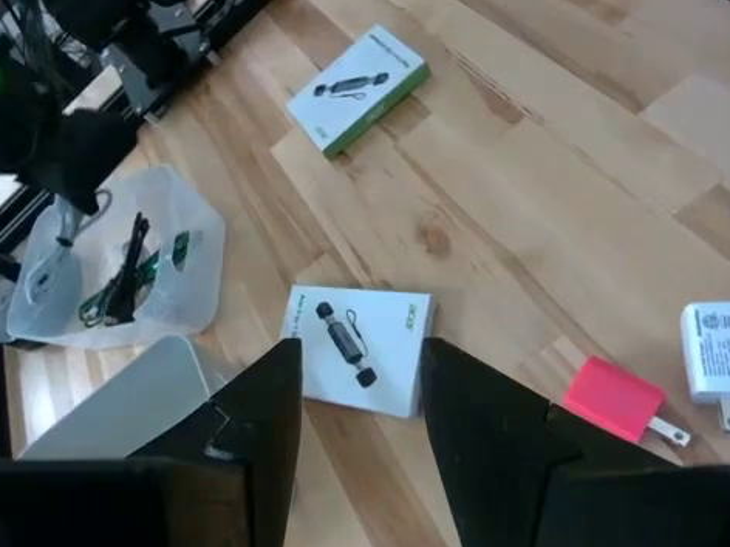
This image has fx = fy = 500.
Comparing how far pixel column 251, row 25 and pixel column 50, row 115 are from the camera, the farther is pixel column 251, row 25.
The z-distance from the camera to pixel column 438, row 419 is 0.09 m.
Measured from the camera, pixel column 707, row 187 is 0.31 m away.
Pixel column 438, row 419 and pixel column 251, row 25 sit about 0.61 m from each other.
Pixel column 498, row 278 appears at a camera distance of 0.35 m.
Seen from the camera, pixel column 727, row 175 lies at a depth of 0.31 m.
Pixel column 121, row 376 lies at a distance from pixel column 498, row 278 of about 0.28 m.
